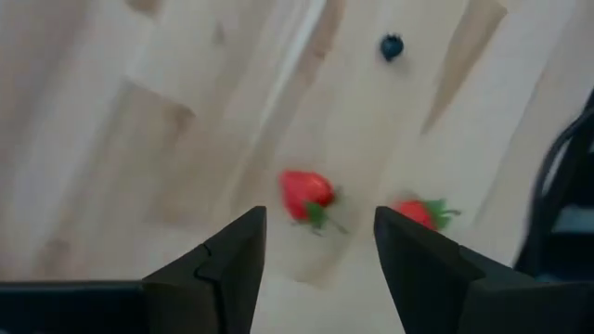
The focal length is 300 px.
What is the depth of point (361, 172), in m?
0.231
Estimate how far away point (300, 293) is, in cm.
23.4
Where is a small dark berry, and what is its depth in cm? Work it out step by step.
Pixel: (392, 46)
Opposite edges: (381, 53), (400, 39)
Apparent size = √((400 - 381)² + (53 - 39)²) = 24 px
True size ≈ 1.7 cm
Depth = focal length × true size / apparent size = 300 × 1.7 / 24 = 21.2 cm
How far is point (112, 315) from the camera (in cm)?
3.5
